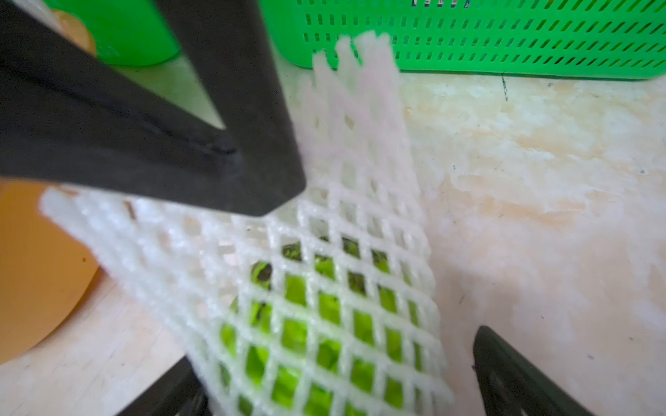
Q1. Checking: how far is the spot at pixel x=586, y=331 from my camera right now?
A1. 11.5 centimeters

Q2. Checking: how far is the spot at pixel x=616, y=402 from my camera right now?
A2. 10.3 centimeters

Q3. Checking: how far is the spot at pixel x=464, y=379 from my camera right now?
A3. 11.1 centimeters

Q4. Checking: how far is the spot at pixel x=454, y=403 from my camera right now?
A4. 10.5 centimeters

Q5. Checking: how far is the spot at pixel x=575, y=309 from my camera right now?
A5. 11.9 centimeters

